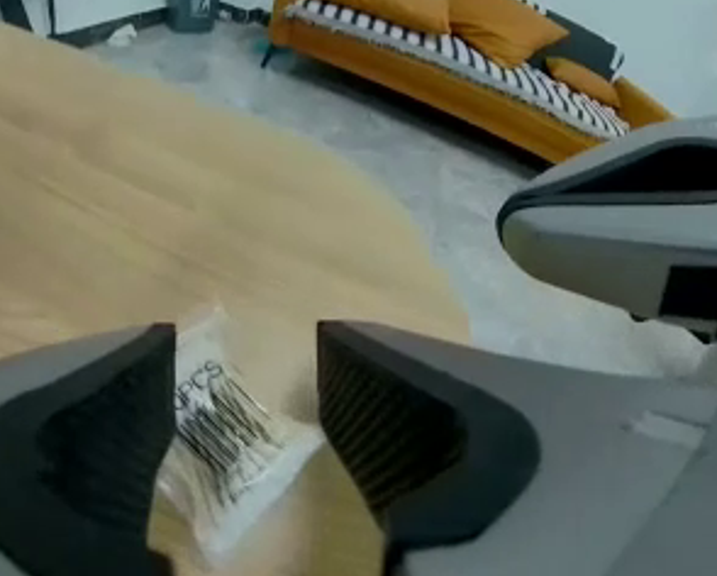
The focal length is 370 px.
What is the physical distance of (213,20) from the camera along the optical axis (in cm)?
141.6

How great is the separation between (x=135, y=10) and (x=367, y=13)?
105.9cm

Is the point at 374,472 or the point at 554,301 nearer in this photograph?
the point at 374,472

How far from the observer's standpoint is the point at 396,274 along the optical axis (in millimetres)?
301

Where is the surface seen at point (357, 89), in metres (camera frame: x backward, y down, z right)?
(-1.612, -0.929, 0.036)

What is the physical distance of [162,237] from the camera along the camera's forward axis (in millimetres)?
226

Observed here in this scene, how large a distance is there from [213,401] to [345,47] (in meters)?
1.427

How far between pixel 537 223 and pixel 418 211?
1.133 m

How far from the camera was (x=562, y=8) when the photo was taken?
1534 mm

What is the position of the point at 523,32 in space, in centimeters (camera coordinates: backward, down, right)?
(-129.3, -95.9, 75.2)

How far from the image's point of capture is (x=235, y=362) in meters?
0.208

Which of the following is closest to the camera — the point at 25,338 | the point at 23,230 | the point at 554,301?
the point at 25,338

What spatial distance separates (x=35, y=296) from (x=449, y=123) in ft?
6.173

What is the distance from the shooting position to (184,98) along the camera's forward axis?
323mm

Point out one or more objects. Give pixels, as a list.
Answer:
- small clear packet (223,433)

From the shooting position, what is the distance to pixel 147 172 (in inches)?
9.80

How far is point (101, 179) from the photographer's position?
0.225 metres
